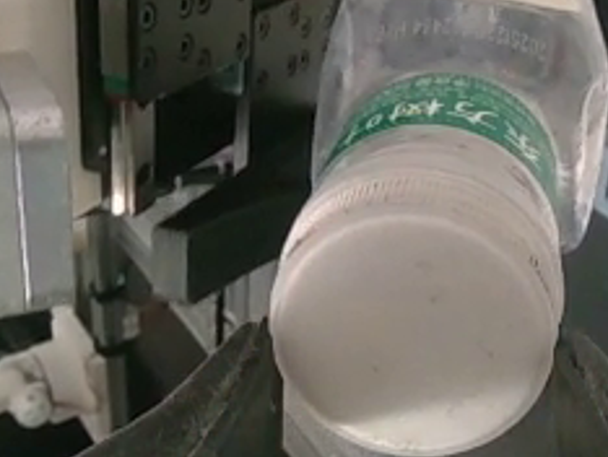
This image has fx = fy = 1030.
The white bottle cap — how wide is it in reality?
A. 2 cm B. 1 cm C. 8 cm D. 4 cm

D

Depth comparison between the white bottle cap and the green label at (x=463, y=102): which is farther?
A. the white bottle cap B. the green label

B

